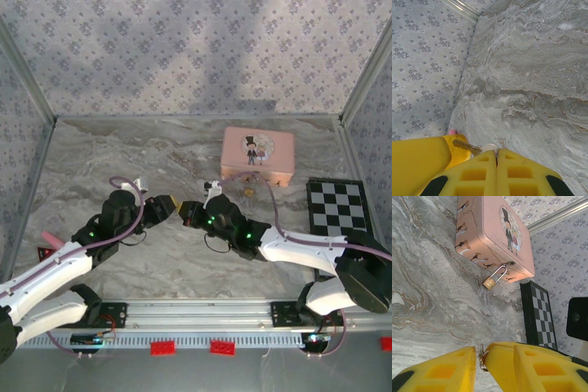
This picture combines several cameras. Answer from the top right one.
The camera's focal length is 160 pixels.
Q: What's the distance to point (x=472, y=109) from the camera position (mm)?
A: 487
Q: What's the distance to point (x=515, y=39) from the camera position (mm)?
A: 409
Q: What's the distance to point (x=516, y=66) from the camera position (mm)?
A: 375
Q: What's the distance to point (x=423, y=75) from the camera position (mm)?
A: 594
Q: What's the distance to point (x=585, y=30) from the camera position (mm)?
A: 255
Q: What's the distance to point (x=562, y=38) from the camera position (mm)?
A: 289
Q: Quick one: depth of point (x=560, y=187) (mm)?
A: 55
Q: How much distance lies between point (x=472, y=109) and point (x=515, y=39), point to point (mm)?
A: 235
